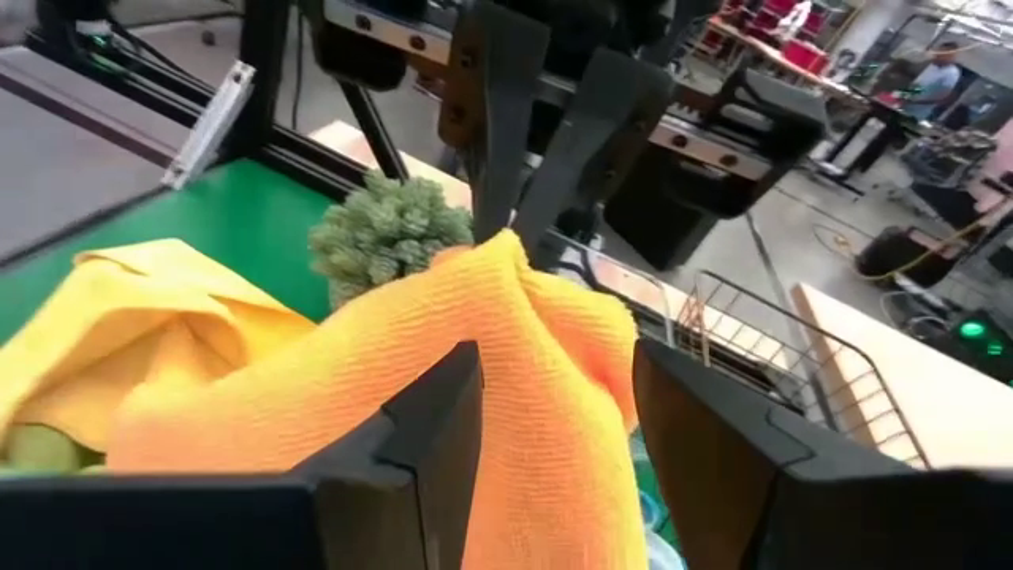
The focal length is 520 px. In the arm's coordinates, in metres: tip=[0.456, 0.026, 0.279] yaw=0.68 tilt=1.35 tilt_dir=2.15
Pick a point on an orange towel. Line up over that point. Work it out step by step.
Orange towel: at (523, 398)
Where the gripper would land: (491, 466)
Error right in the image ~ 0.002 m
Error up in the image ~ 0.010 m
Image right, in the arm's axes = (cos(yaw), sin(yaw)) = (cos(0.68), sin(0.68)) = (0.778, 0.629)
Image up, in the arm's axes = (-sin(yaw), cos(yaw)) = (-0.629, 0.778)
Move = error right * image right + error up * image up = 0.002 * (0.778, 0.629) + 0.010 * (-0.629, 0.778) = (-0.005, 0.009) m
New position = tip + move = (0.456, 0.026) + (-0.005, 0.009) = (0.451, 0.035) m
Length of the move = sqrt((-0.005)**2 + 0.009**2) = 0.010 m
Lined up before the move (within 0.02 m)? 0.010 < 0.02, so yes
